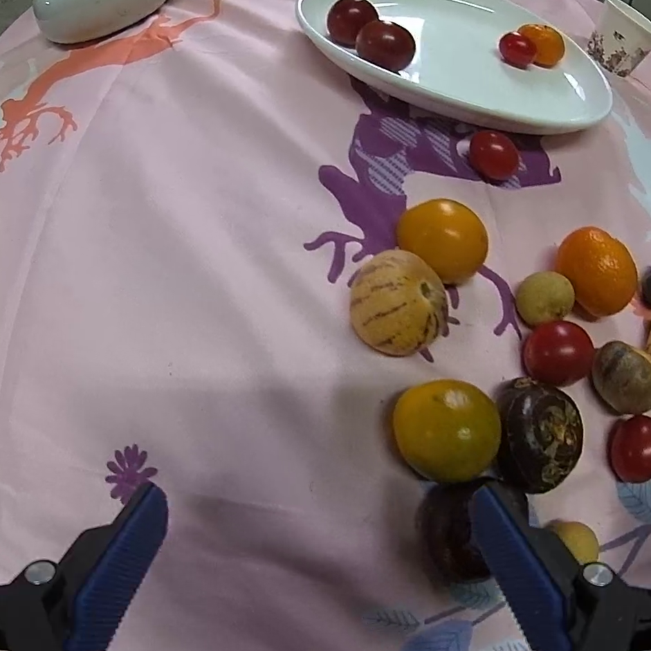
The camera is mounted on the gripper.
<question>If you rotated this photo by 180 degrees, would the striped melon be the higher of the two, compared with the dark fruit at (350,13)?</question>
<answer>yes</answer>
<question>Looking at a transparency of this image from its reverse side, is the white oval plate at (457,75) to the left or right?</question>
<answer>left</answer>
